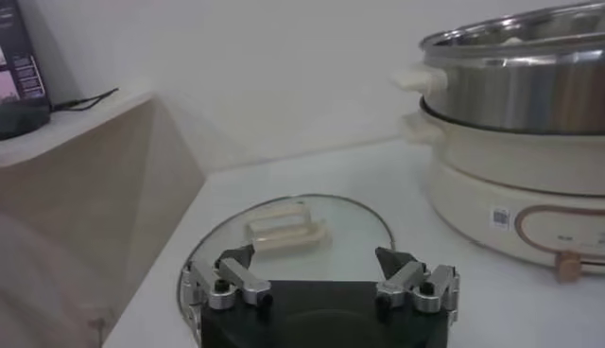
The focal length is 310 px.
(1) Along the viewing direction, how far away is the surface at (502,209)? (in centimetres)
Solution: I'd estimate 30.7 cm.
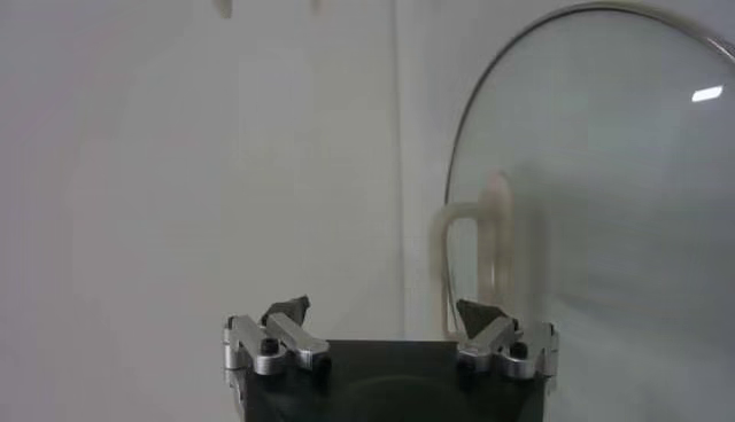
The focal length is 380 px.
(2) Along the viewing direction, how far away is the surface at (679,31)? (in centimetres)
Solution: I'd estimate 13.6 cm.
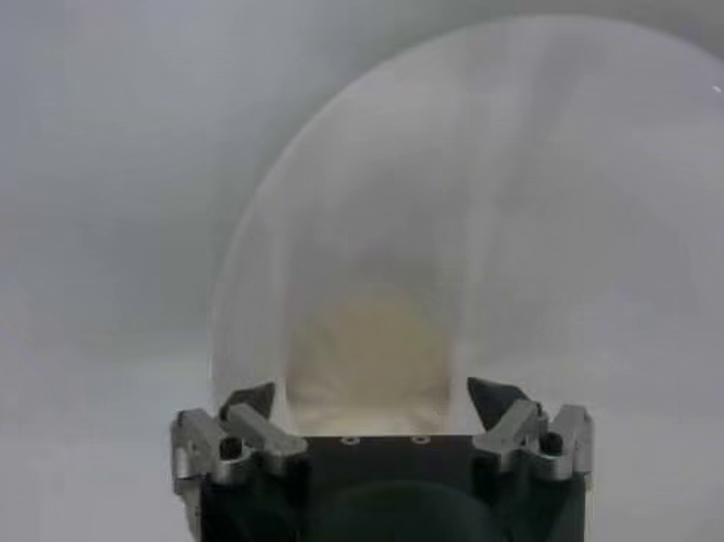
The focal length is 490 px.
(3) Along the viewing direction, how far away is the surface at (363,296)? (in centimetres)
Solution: I'd estimate 23.6 cm.
